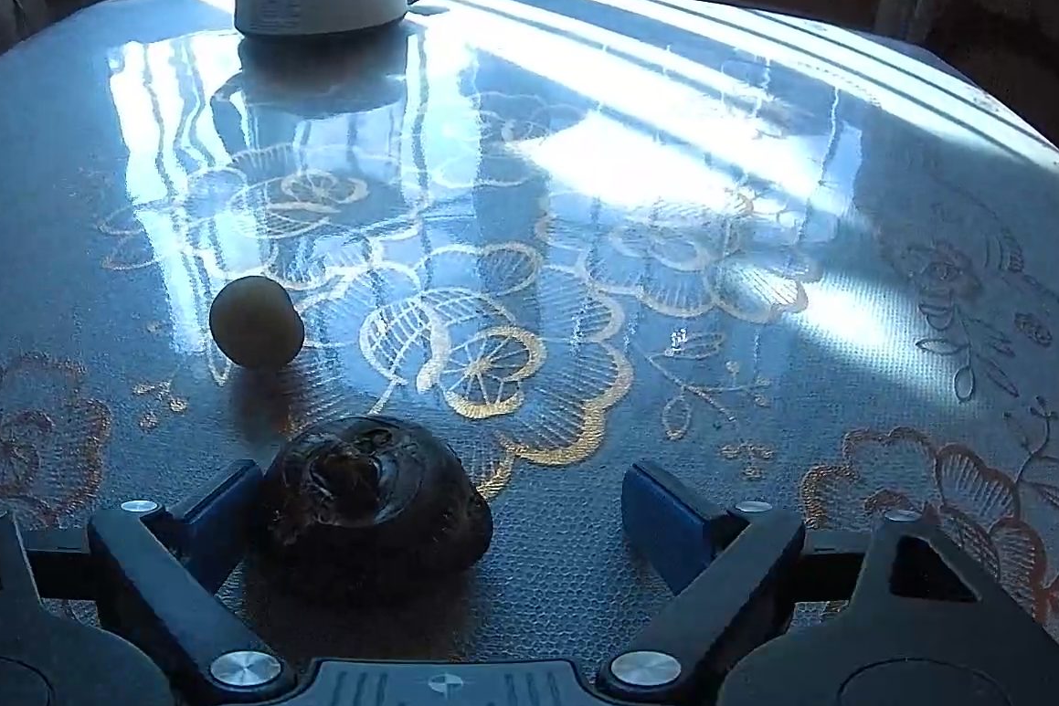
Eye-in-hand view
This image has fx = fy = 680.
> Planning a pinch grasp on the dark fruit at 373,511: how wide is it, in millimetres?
About 49 mm, judging by the image.
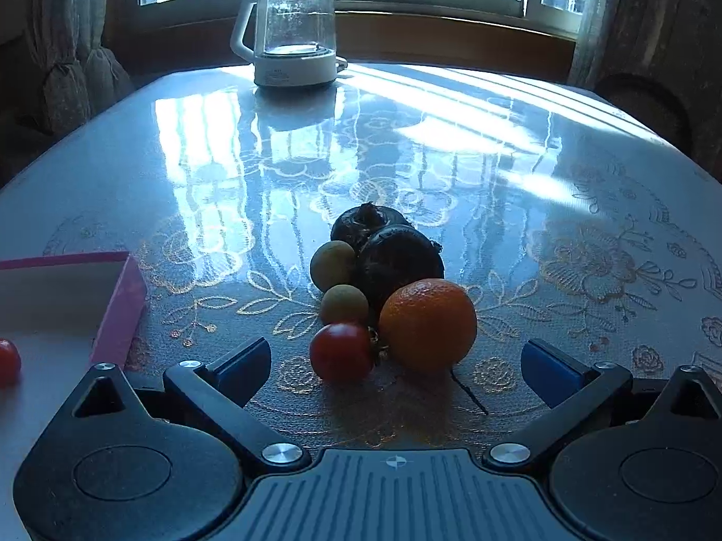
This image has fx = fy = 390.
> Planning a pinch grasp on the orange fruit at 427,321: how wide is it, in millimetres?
About 39 mm, judging by the image.
